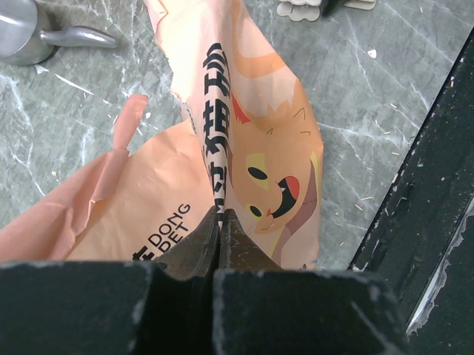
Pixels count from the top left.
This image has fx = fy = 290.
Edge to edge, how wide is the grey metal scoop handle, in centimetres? 2.0
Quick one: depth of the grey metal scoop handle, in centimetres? 29.7
